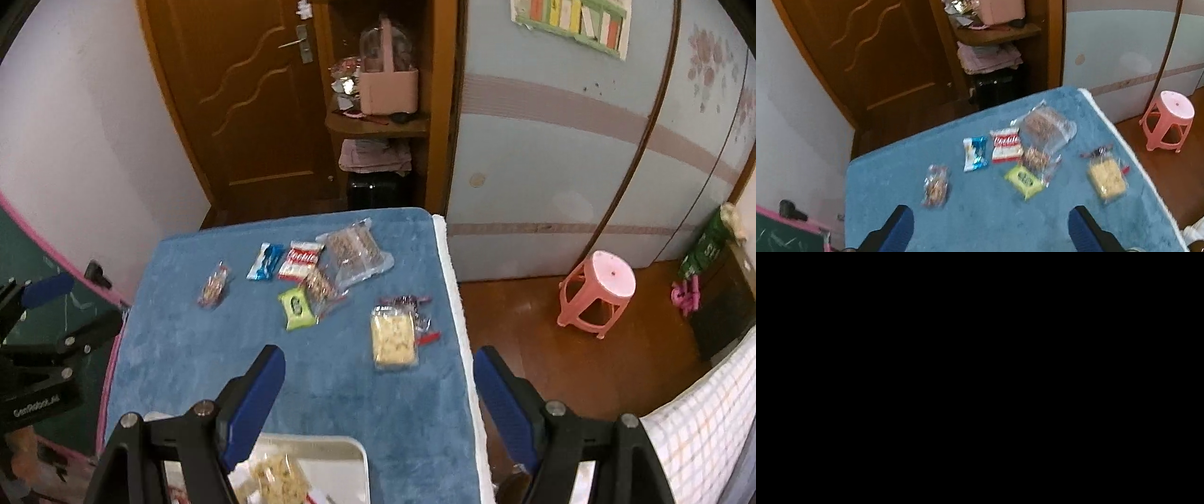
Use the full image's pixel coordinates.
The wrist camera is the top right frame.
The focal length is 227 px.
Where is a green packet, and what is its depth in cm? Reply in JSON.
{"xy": [1023, 180], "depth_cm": 43.5}
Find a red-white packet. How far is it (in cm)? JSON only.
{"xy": [1006, 144], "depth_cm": 49.6}
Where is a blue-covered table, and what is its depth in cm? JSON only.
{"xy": [974, 241], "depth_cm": 39.3}
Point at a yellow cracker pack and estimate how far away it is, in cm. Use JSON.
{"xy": [1106, 180], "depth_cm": 38.6}
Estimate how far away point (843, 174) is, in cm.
125.7
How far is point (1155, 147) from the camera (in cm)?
111.6
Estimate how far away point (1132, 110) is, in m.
1.248
